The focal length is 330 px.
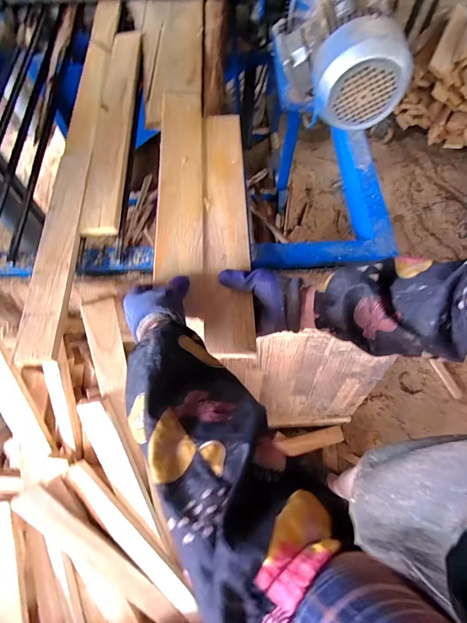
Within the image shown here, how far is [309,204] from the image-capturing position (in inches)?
61.73

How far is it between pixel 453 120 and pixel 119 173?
162.0 centimetres

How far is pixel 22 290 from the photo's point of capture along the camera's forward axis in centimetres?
55.8

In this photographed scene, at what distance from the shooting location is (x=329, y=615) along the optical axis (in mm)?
148

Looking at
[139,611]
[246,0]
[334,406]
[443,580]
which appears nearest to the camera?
[443,580]

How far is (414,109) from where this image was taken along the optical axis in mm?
1541

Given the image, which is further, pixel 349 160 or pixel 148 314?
pixel 349 160

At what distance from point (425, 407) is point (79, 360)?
119.8cm

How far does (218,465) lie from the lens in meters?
0.226

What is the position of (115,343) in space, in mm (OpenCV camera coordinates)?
(-207, 56, 585)

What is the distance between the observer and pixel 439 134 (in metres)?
1.539

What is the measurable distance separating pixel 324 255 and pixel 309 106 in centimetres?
40.6

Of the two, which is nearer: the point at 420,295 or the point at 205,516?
the point at 205,516

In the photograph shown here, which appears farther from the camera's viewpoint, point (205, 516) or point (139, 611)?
point (139, 611)

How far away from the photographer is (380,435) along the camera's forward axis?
1.200 metres

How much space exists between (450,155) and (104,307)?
2.034 metres

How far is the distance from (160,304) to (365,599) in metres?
0.319

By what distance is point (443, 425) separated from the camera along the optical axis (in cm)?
120.5

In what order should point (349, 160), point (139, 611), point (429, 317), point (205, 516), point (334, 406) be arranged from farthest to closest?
point (334, 406), point (139, 611), point (349, 160), point (429, 317), point (205, 516)

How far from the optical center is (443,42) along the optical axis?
1375mm

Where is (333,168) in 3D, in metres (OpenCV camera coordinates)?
(0.502, -0.716, 1.671)

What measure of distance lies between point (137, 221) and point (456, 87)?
4.906ft

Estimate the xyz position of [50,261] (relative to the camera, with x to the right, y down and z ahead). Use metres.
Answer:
(-0.283, -0.077, 0.514)
